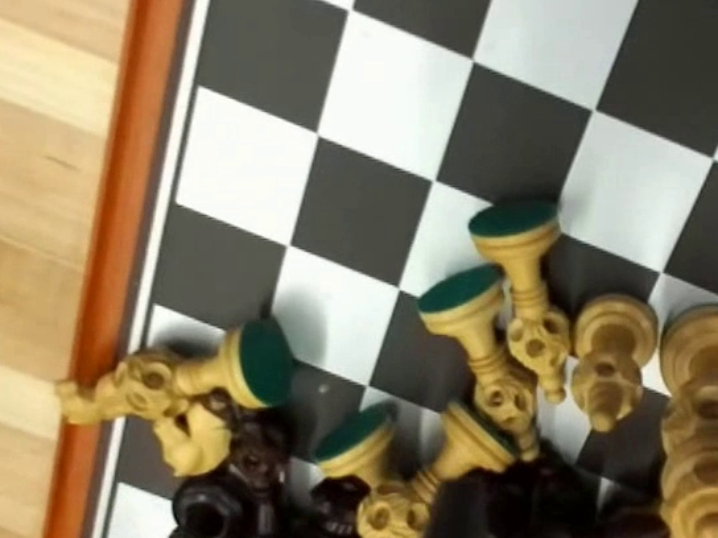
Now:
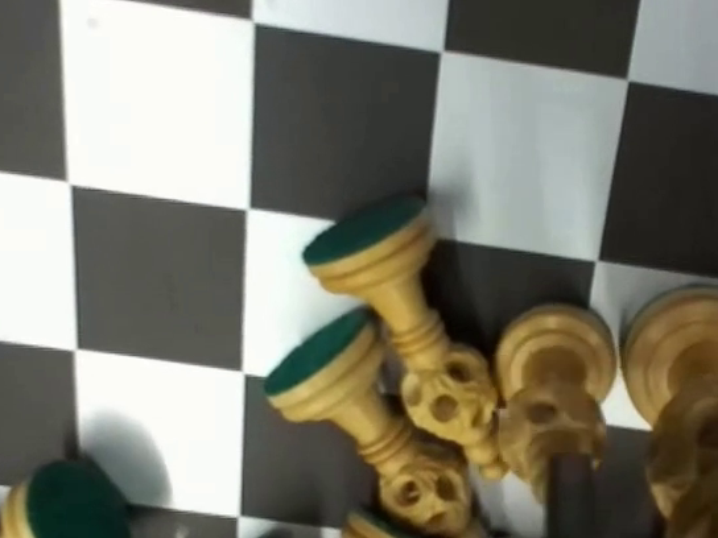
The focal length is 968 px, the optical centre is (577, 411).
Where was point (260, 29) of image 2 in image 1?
[476, 67]
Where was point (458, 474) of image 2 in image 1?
[530, 393]
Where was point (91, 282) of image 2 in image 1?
[312, 204]
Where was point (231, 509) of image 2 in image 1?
[363, 380]
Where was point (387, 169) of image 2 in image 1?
[535, 177]
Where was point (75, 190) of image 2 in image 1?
[320, 140]
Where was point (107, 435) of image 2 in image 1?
[292, 309]
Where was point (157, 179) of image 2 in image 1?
[378, 146]
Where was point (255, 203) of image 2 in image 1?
[439, 178]
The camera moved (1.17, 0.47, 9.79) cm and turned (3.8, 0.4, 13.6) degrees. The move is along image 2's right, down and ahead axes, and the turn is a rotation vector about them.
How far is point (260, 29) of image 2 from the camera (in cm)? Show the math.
Match in image 1: (476, 67)
Lens distortion: small
Corrected for the turn = (476, 67) rotated by (-3.8, -0.4, -13.6) degrees = (402, 170)
Parallax in x = 402 - 260 = 142 px
Pixels from centre = 402 - 577 = -175 px
Depth = (focal length * move right - pixels from centre * move ahead) / parallax = (968 * 1.17 - (-175) * 9.79) / 142 = (1132.56 - (-1713.25)) / 142 = 2845.81 / 142 = 20.0 cm
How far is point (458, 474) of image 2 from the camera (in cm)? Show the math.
Match in image 1: (530, 393)
Lens distortion: small
Corrected for the turn = (530, 393) rotated by (-3.8, -0.4, -13.6) degrees = (528, 469)
Parallax in x = 528 - 458 = 70 px
Pixels from centre = 528 - 577 = -49 px
Depth = (focal length * move right - pixels from centre * move ahead) / parallax = (968 * 1.17 - (-49) * 9.79) / 70 = (1132.56 - (-479.71)) / 70 = 1612.27 / 70 = 23.0 cm
